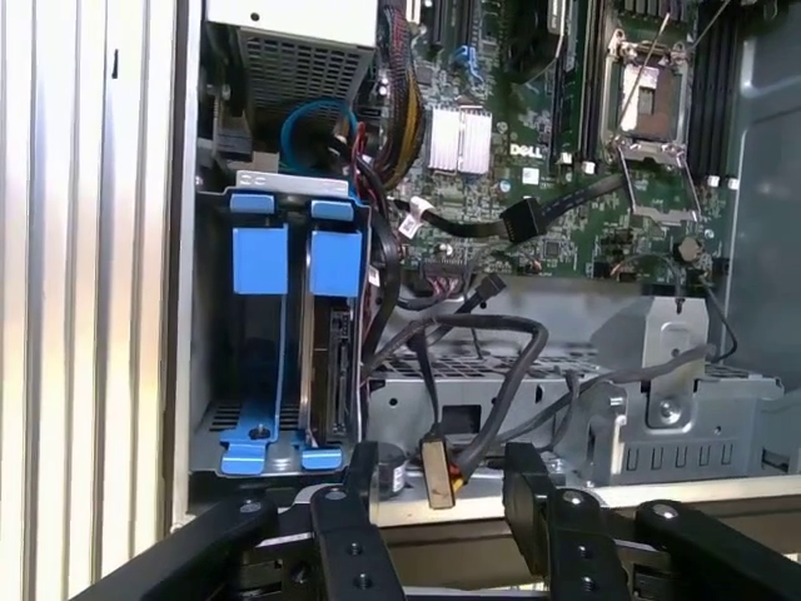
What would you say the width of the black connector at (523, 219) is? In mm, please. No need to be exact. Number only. 14
